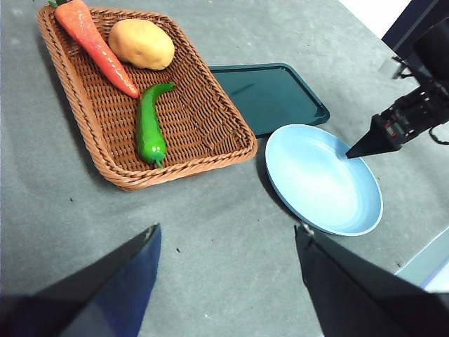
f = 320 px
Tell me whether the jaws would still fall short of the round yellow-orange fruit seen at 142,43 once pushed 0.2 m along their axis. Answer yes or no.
Yes.
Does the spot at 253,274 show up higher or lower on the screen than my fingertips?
Lower.
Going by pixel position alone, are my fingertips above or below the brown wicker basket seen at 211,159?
Below.
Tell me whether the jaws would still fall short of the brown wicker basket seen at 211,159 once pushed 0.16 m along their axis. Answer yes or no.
Yes.
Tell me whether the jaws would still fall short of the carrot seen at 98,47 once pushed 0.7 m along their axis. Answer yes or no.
No.
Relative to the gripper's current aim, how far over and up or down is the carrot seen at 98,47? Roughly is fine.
Left 0.17 m, up 0.07 m.
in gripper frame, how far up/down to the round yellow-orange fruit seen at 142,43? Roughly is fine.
Up 0.08 m.
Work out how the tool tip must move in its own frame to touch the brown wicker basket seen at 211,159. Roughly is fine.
Left 0.02 m, down 0.04 m, forward 0.22 m.
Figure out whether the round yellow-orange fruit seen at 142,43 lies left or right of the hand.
Left.
